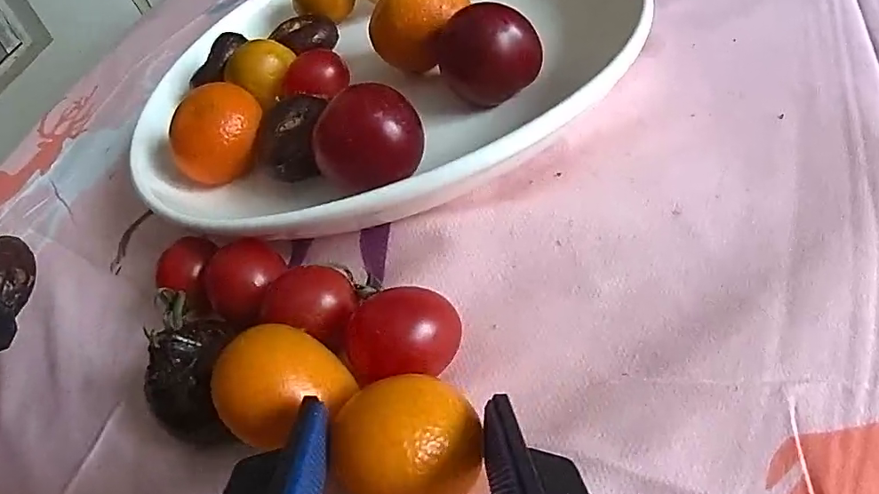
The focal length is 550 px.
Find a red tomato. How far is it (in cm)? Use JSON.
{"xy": [405, 328], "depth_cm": 14.1}
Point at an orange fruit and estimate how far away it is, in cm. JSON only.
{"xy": [405, 444], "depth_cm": 11.2}
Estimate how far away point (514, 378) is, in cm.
14.7
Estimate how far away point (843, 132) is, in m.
0.155
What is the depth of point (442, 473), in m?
0.112
